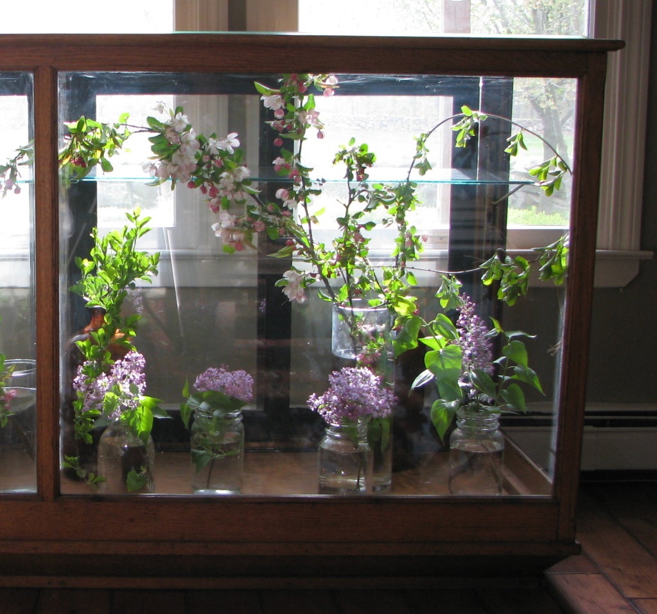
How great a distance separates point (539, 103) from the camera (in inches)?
50.6

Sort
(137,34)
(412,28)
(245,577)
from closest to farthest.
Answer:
(137,34)
(245,577)
(412,28)

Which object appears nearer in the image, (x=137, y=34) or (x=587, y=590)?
(x=137, y=34)

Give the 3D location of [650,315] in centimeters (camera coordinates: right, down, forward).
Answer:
(78, 2, 203)

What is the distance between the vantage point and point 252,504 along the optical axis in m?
1.35

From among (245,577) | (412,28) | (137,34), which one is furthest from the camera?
(412,28)

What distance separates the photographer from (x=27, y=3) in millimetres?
1809

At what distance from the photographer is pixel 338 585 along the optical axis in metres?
1.48

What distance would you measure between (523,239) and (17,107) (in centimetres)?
82

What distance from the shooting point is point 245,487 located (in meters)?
1.37

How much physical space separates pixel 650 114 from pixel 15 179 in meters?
1.41

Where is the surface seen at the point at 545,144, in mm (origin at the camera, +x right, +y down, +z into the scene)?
(341, -255, 1316)

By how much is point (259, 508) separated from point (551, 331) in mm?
549

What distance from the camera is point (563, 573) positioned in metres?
1.58

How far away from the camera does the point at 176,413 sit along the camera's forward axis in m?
1.39

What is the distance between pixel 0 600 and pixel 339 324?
2.43 ft

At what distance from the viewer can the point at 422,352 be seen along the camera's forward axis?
1.39m

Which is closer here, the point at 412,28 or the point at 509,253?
the point at 509,253

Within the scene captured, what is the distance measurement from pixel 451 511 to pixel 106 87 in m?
0.86

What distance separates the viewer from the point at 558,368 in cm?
134

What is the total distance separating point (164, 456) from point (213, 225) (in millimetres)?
390

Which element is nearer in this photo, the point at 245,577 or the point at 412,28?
the point at 245,577

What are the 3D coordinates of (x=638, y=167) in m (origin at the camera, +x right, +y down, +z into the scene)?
(0.72, -0.32, 1.93)
